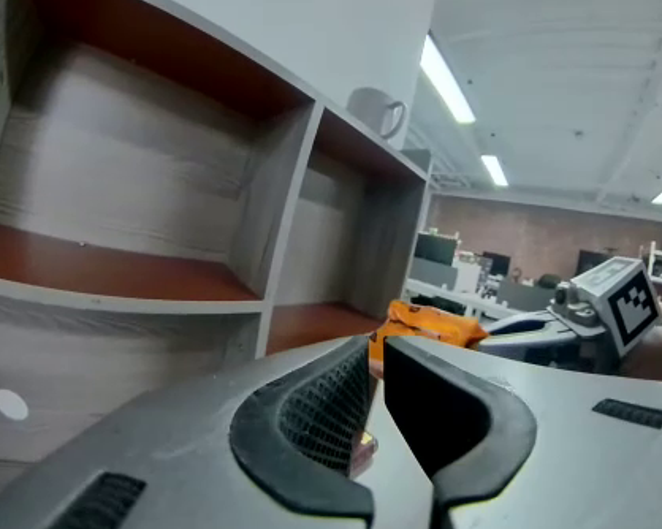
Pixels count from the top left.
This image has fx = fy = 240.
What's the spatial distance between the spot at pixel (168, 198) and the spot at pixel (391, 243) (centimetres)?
35.4 cm.
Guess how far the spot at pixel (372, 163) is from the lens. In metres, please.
0.365 m.
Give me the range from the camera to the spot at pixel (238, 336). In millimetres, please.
272 mm.
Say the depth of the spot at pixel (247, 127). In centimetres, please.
28.8 cm.
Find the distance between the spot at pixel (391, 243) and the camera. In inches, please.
16.9 in.
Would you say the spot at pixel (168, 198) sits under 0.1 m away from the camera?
No.
